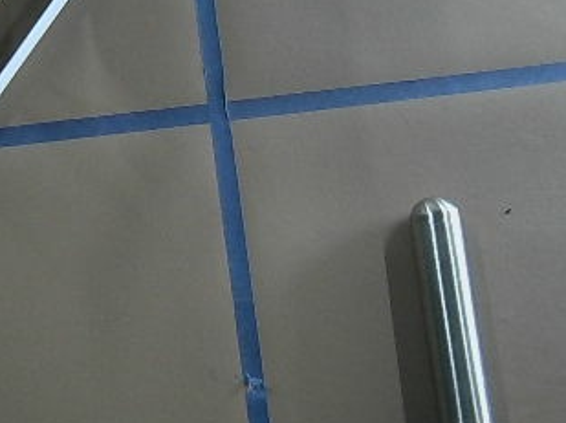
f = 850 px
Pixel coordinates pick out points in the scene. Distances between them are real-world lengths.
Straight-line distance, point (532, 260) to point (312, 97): 135 mm.
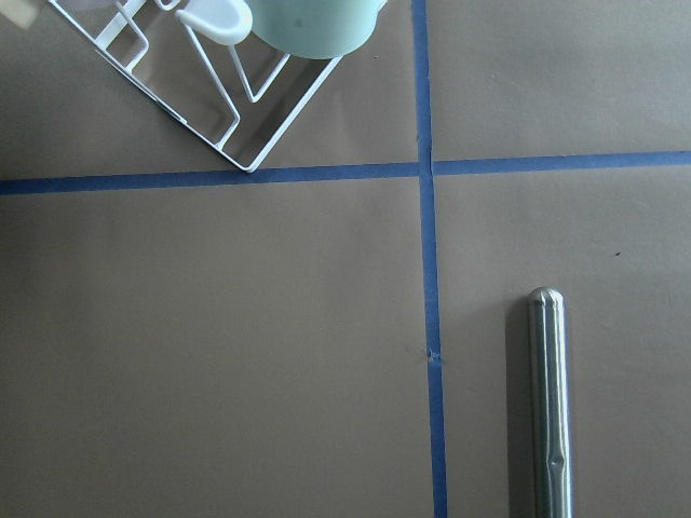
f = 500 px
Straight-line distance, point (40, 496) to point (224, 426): 137 mm.
